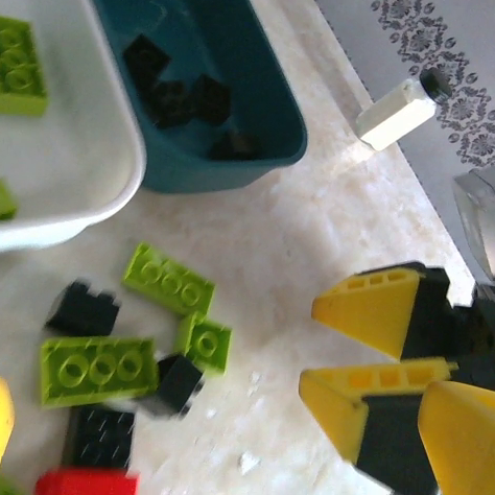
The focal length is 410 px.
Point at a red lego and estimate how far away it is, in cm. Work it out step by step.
Position in the image: (65, 482)
Endpoints: (37, 483), (137, 483)
Size in pixels = 137 − 37 = 100 px
Actual size ≈ 4.8 cm
Depth = focal length × actual size / size in pixels = 410 × 4.8 / 100 = 19.7 cm
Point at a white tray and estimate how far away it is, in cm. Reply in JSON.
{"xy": [71, 164], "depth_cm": 27.8}
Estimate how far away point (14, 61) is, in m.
0.263
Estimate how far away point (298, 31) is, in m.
0.548
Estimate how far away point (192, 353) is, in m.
0.261
